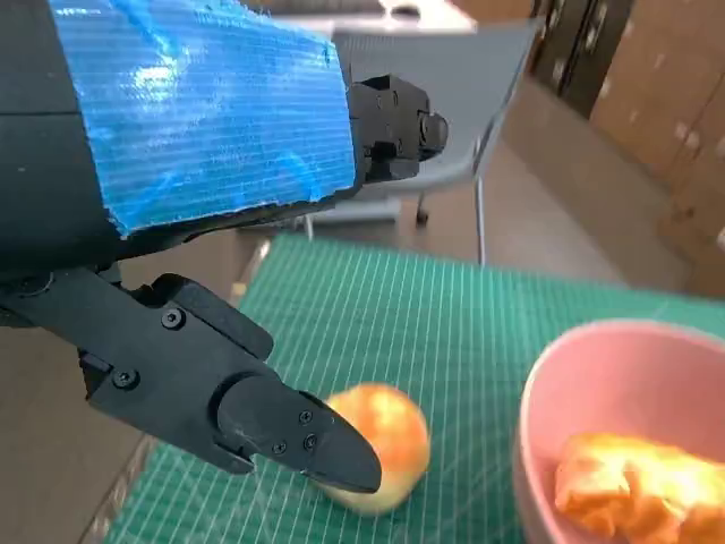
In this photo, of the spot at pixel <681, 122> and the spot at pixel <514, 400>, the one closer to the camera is the spot at pixel <514, 400>.
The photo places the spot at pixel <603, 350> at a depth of 28.2 centimetres.
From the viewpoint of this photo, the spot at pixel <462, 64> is 77.7 centimetres away.
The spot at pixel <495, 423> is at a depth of 32.6 centimetres.
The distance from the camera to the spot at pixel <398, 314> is 40.4 centimetres.
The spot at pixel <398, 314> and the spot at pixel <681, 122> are 208.7 centimetres apart.
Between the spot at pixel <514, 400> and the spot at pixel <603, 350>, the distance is 8.5 centimetres.
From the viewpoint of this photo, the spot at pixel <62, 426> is 101.9 centimetres away.
